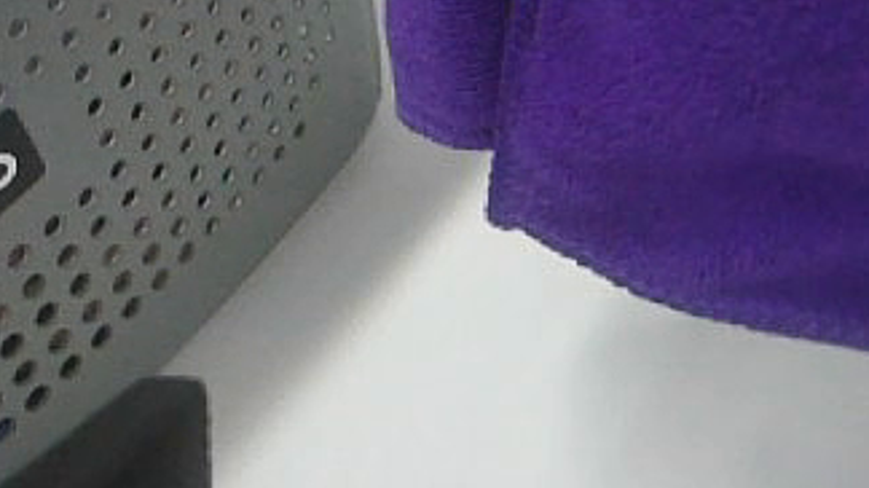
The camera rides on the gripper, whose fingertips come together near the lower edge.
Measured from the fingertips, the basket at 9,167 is 206 millimeters away.
